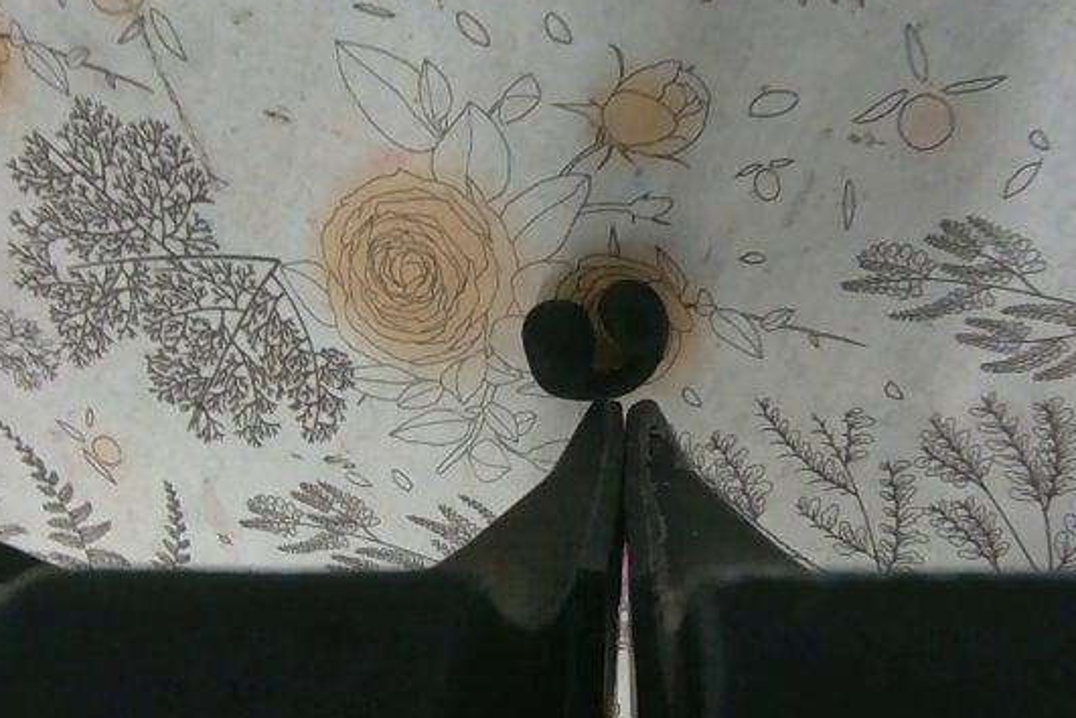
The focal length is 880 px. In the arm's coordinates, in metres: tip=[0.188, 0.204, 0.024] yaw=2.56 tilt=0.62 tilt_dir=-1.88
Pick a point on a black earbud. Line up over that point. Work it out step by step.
Black earbud: pixel (560, 333)
Where the gripper would land: (642, 385)
Offset right in the picture ≈ -0.014 m
Offset up in the picture ≈ 0.011 m
Picture right, in the arm's axes = (cos(yaw), sin(yaw)) = (cos(2.56), sin(2.56)) = (-0.836, 0.549)
Picture up, in the arm's axes = (-sin(yaw), cos(yaw)) = (-0.549, -0.836)
Move = offset right · picture right + offset up · picture up = -0.014 · (-0.836, 0.549) + 0.011 · (-0.549, -0.836) = (0.006, -0.017) m
Goal = tip + move = (0.188, 0.204) + (0.006, -0.017) = (0.194, 0.187) m
Length of the move = √(0.006² + (-0.017)²) = 0.018 m
Lined up already (within 0.02 m)? 0.018 < 0.02, so yes
